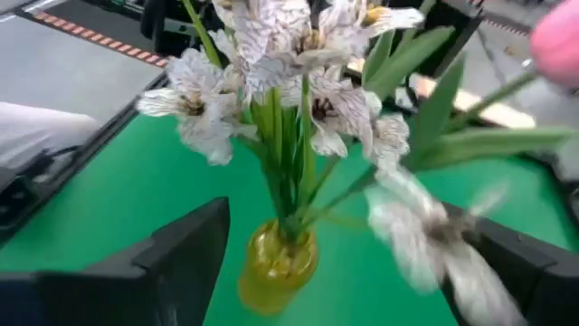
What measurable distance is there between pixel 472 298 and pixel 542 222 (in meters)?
0.554

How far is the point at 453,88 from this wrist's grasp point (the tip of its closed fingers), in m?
0.104

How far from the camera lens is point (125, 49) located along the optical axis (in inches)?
71.10

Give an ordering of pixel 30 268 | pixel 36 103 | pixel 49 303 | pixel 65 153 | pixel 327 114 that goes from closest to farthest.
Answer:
pixel 49 303, pixel 327 114, pixel 30 268, pixel 65 153, pixel 36 103

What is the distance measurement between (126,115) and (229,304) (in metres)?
0.300

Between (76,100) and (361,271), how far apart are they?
1651 mm

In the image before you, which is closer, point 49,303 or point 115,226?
point 49,303

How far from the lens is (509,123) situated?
25.37 inches

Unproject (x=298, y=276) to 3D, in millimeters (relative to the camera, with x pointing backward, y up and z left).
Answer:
(-226, -88, -7)

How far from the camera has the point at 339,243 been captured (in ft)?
1.204

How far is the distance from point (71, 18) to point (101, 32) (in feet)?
0.759

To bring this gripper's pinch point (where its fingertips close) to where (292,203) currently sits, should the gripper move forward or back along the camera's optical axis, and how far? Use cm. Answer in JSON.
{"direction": "forward", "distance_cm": 7.2}

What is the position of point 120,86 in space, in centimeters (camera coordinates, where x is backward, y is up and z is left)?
(-158.8, 41.6, 92.2)

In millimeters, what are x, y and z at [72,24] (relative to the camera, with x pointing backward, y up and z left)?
(-1838, 874, 1375)

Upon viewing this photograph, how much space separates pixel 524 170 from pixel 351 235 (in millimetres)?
427

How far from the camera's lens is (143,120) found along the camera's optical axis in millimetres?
421

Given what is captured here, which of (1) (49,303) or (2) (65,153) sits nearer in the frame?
(1) (49,303)

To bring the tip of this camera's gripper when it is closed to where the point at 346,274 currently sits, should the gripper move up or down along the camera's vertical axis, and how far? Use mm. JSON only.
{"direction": "down", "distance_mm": 113}

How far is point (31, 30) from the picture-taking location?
1723mm

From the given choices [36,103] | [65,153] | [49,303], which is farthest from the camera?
[36,103]

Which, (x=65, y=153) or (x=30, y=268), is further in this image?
(x=65, y=153)

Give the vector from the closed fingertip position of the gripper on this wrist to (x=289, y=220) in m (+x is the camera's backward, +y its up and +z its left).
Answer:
(-0.085, -0.020, 0.010)

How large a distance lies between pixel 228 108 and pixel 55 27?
2.319 m

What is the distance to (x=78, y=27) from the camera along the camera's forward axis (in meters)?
1.837

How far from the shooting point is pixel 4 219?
0.282 m

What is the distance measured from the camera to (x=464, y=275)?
7.7cm

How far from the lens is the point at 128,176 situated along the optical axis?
14.08 inches
